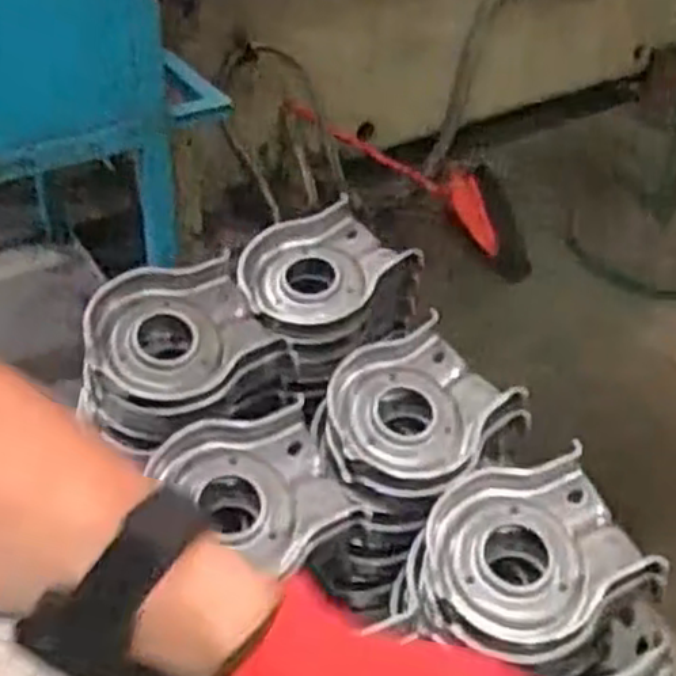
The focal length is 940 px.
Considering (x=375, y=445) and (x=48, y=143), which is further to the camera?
(x=48, y=143)

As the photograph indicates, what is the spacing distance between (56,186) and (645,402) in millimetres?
1364

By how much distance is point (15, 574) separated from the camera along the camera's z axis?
1.096ft

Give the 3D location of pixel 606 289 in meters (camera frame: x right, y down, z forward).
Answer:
(0.641, -0.117, 2.251)

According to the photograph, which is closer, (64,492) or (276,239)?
(64,492)

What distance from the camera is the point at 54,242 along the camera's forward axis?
1.990m

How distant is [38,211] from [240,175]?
45.6cm

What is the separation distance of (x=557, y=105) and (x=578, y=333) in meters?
0.753

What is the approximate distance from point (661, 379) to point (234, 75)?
1169mm

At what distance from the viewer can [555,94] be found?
254.4 cm

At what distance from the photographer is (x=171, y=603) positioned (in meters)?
0.326

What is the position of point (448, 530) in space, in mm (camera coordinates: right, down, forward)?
(65, 112, 566)

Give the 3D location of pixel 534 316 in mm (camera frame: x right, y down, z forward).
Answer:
(469, -52, 2253)

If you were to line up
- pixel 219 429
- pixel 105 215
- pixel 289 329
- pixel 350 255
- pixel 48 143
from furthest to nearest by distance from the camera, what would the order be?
pixel 105 215 → pixel 48 143 → pixel 350 255 → pixel 289 329 → pixel 219 429

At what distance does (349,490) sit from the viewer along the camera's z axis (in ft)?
1.996

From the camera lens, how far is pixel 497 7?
7.886 ft

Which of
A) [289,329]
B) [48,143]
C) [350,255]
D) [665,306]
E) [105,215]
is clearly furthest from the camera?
[665,306]

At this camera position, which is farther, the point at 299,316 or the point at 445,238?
the point at 445,238

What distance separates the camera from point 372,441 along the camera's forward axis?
2.052ft

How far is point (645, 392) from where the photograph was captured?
2.123 m

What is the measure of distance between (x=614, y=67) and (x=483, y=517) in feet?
7.357

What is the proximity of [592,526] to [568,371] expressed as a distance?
1664mm

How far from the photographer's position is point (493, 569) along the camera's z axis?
561 mm
